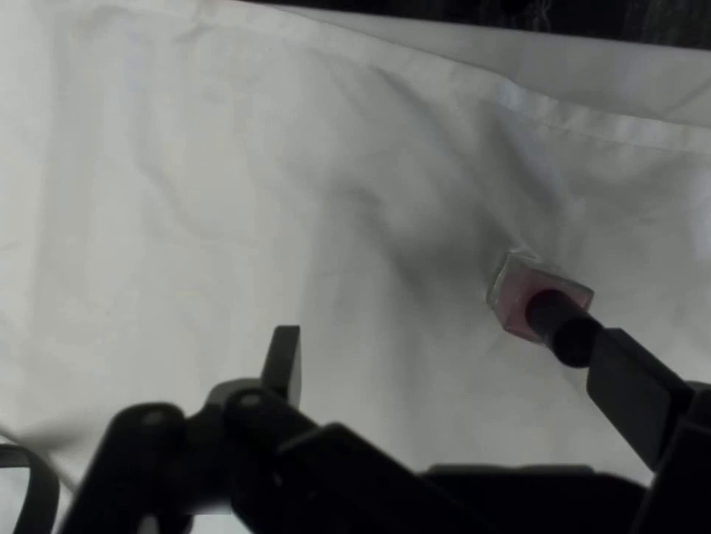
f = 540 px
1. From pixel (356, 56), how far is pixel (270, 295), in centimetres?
Roughly 11.5 centimetres
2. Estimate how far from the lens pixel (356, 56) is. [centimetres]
Roughly 23.8 centimetres
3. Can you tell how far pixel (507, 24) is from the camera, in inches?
Roughly 9.3 inches
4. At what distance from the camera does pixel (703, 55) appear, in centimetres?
Roughly 22.9 centimetres
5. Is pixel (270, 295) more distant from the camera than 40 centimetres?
No
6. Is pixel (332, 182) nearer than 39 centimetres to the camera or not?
Yes
